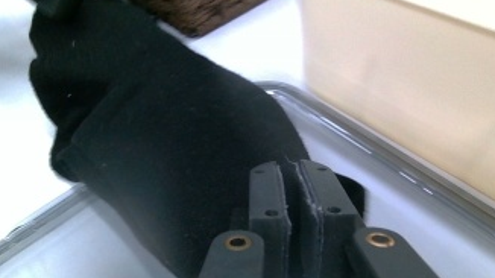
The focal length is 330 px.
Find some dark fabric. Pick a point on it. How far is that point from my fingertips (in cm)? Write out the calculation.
Where the fingertips would meet: pixel (285, 188), depth ≈ 11.2 cm
Dark fabric: pixel (169, 126), depth ≈ 14.7 cm
Ahead = object depth - fingertip depth = 14.7 - 11.2 = 3.5 cm
Right of the fingertips ≈ -4.9 cm
Down from the fingertips ≈ -2.6 cm
Straight-line distance = √(ahead² + right² + down²) = √(3.5² + (-4.9)² + (-2.6)²) = 6.6 cm
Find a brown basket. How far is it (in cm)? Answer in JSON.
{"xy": [196, 9], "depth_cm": 23.0}
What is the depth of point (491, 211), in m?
0.14
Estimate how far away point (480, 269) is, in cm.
13.2
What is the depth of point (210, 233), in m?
0.11
